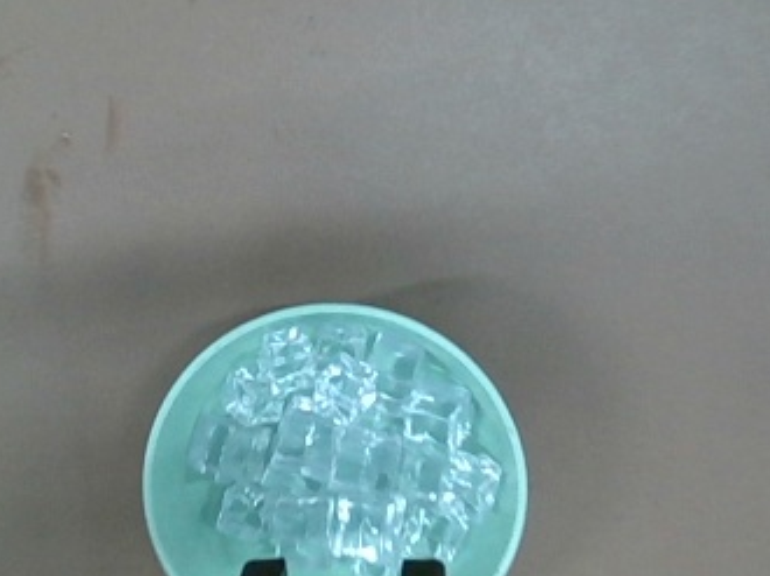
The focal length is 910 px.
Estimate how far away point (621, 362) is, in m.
0.36
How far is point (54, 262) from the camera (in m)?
0.36
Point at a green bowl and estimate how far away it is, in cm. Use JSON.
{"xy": [201, 558], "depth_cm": 33.9}
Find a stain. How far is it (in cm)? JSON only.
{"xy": [40, 178], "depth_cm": 35.3}
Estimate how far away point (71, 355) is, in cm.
36.3
